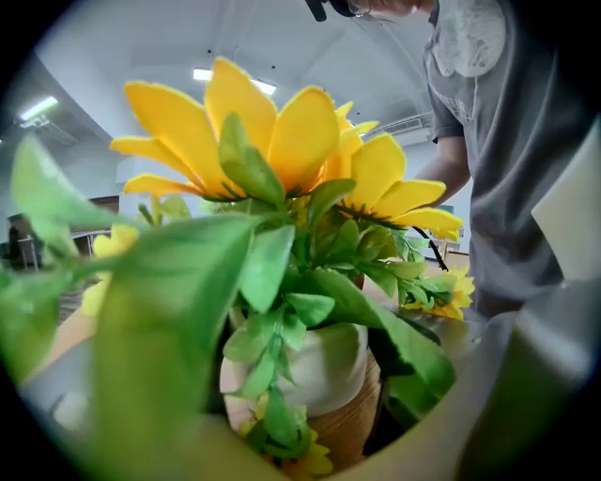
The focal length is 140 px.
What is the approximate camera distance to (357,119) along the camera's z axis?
2.773m
